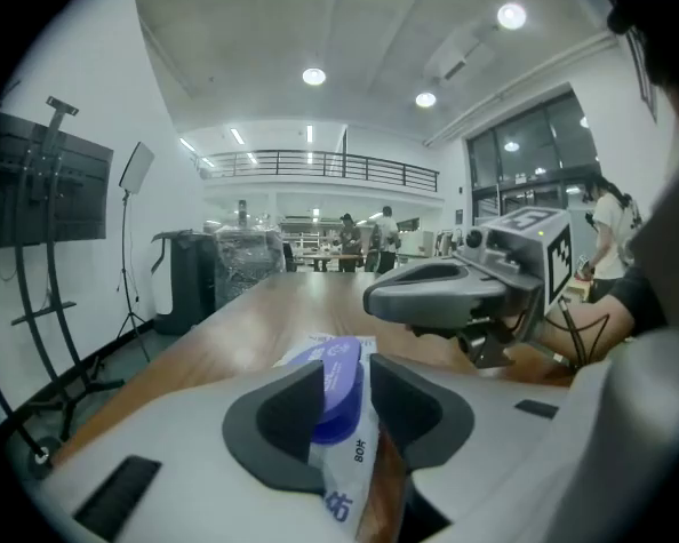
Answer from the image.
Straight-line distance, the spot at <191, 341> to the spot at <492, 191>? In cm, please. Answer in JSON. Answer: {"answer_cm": 624}
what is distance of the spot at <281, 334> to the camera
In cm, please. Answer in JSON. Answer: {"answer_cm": 28}
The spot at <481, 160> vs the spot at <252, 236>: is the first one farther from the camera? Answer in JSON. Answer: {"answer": true}
